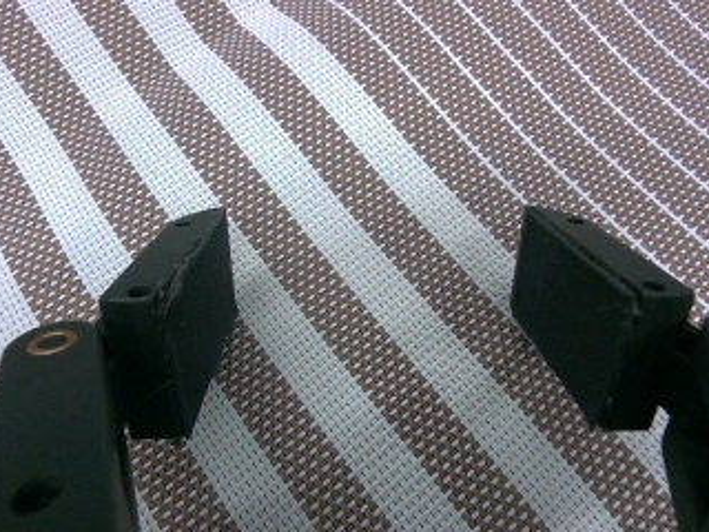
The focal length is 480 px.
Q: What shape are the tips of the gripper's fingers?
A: Blocky, roughly rectangular
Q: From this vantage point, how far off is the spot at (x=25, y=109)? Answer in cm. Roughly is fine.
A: Approximately 15cm.
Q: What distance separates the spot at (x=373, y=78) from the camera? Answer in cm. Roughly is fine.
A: Approximately 16cm.
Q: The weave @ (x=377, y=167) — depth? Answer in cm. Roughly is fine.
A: Approximately 15cm.
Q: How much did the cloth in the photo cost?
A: Can't tell from the photo
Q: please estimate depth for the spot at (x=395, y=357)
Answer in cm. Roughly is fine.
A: Approximately 13cm.
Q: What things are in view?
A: Striped woven fabric and two black gripper fingers
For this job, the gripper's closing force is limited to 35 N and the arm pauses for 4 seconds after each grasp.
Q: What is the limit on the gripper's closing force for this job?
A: The gripper's closing force is limited to 35 N.
